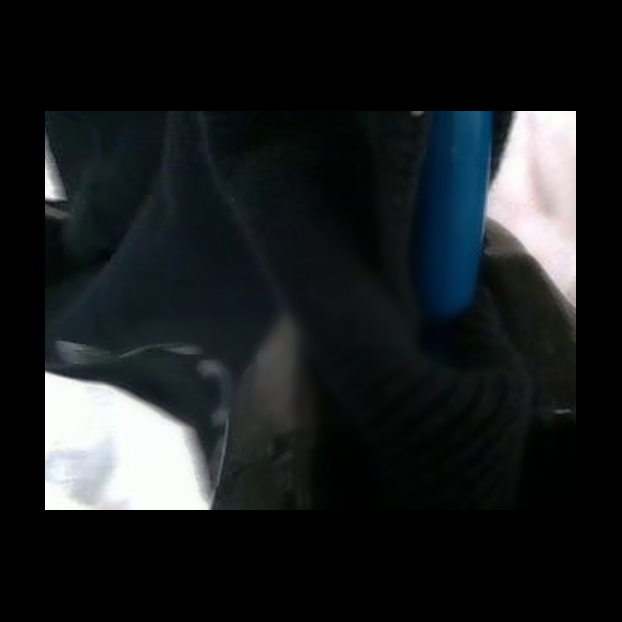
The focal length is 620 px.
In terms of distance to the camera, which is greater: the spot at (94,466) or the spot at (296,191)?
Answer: The spot at (94,466), by depth.
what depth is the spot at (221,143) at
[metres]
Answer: Maybe 0.066 meters.
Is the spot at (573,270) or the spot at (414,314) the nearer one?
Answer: The spot at (414,314), it seems.
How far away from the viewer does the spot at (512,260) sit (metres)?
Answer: Roughly 0.070 meters from the viewpoint.
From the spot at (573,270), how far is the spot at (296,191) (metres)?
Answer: The distance is about 0.868 meters.
